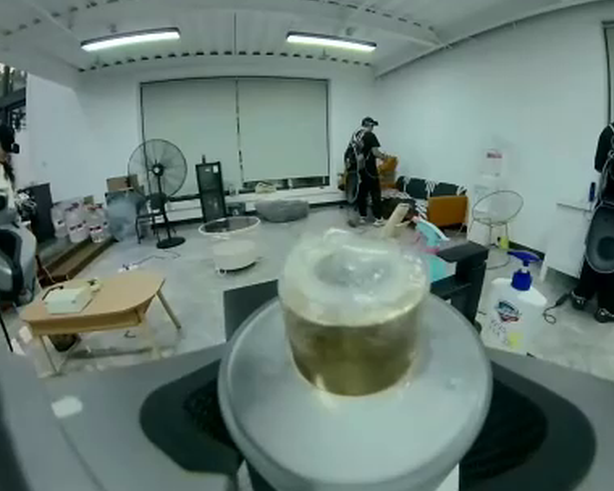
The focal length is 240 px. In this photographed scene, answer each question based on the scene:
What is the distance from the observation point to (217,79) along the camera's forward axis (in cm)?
397.8

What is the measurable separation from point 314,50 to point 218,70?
1.759 m

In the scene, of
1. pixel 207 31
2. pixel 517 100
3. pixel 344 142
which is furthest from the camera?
pixel 344 142

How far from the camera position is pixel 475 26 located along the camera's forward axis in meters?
1.896

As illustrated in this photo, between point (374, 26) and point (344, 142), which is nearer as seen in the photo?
point (374, 26)

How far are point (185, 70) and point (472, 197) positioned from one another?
5.205 metres

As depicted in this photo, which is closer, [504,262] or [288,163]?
[504,262]

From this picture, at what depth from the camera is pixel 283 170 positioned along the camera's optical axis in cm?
485.1

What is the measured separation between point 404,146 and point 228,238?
3470mm

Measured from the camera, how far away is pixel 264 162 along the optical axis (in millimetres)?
4712

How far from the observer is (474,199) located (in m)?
2.550

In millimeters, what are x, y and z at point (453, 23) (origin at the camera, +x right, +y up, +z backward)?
(1807, 3038, -2143)

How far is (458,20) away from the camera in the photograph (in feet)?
6.689

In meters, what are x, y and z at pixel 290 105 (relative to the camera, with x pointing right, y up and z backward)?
(-0.421, 2.712, -4.419)

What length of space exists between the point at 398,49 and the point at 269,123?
9.039ft

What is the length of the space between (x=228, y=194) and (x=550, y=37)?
5406 mm

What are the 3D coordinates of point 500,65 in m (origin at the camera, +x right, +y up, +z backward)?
(2.220, 2.209, -1.894)

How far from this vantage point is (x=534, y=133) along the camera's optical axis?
1747 mm

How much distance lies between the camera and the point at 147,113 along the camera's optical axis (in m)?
3.930

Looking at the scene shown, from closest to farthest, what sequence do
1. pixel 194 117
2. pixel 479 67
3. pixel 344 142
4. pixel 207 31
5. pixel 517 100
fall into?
1. pixel 517 100
2. pixel 479 67
3. pixel 207 31
4. pixel 194 117
5. pixel 344 142

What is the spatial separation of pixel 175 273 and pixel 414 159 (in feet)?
12.980

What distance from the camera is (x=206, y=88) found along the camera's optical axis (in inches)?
157.05

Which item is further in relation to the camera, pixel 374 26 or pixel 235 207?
pixel 235 207
